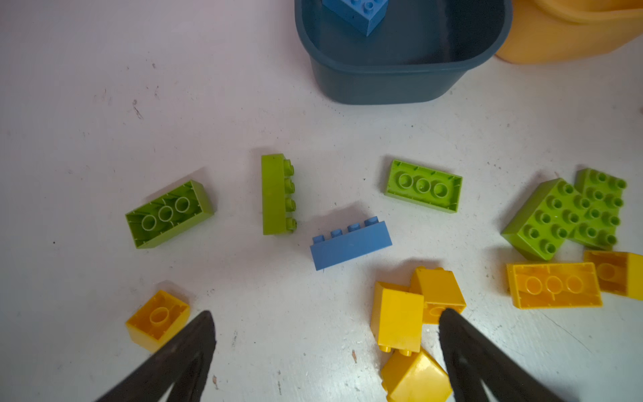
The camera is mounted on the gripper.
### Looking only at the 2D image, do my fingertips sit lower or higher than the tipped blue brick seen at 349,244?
lower

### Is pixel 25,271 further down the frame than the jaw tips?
no

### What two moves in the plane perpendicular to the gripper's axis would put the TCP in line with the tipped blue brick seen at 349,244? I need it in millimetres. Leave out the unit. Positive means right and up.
22, -24

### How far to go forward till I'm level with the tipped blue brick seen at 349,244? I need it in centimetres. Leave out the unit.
8.3

